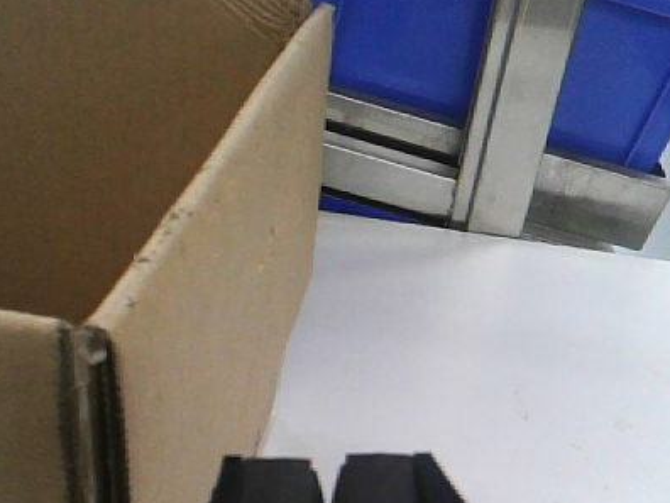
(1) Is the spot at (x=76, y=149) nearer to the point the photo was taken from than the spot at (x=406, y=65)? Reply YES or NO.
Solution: YES
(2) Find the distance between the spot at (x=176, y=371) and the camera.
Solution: About 20.1 centimetres.
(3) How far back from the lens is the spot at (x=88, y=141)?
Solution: It's 43.0 centimetres away.
